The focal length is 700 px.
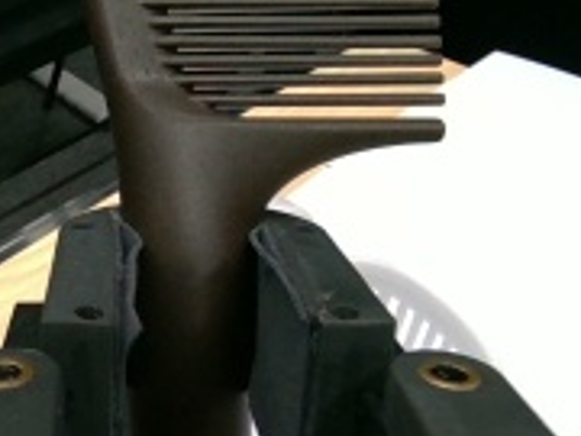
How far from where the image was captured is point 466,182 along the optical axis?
0.451 meters

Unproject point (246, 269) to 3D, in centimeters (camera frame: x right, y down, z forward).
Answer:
(-0.6, 0.7, 10.1)

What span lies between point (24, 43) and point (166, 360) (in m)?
1.060

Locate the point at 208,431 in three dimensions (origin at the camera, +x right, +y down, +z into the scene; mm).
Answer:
(-12, 30, 98)

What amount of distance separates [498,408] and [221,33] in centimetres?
6.1

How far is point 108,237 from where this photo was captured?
0.094 metres

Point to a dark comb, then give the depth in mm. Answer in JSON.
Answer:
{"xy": [214, 124], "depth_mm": 97}

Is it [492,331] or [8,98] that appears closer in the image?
[492,331]

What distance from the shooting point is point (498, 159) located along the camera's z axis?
46.9cm

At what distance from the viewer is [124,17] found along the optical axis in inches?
3.90

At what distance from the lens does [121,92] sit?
98 mm

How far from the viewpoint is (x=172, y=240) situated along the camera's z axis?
0.097m

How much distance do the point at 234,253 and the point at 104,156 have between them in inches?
57.39

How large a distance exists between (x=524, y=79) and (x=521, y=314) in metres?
0.223

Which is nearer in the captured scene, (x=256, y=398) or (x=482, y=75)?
(x=256, y=398)

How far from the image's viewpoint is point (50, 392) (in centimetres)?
6.4

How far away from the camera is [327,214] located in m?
0.419

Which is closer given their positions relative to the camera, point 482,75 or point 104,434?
point 104,434
